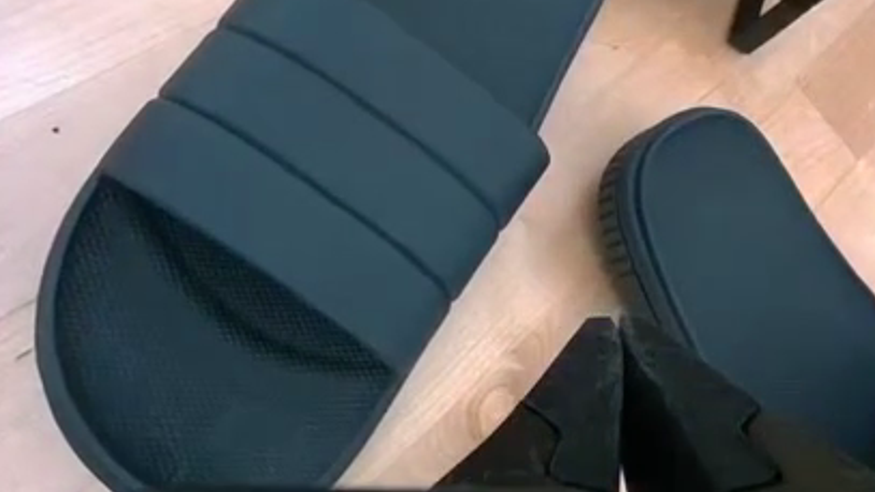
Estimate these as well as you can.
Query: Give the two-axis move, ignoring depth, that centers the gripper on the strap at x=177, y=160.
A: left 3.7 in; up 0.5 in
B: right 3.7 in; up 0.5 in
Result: A
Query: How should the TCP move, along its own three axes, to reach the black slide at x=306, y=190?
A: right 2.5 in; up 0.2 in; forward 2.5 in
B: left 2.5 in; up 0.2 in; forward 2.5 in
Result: B
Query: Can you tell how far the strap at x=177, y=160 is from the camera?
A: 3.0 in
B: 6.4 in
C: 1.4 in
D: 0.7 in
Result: B
